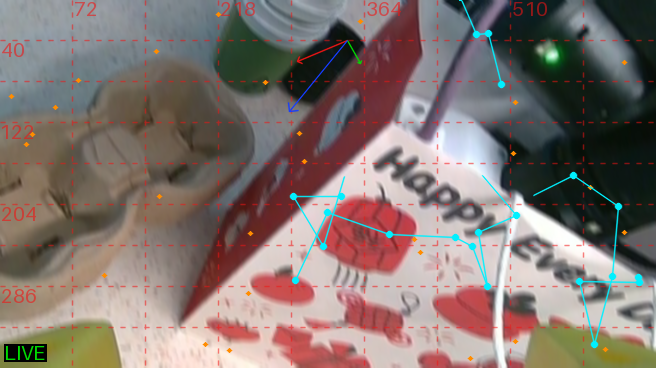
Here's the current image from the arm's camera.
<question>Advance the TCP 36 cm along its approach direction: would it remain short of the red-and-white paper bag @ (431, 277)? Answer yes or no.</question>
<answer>no</answer>
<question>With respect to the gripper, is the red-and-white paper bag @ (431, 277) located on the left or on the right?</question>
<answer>right</answer>
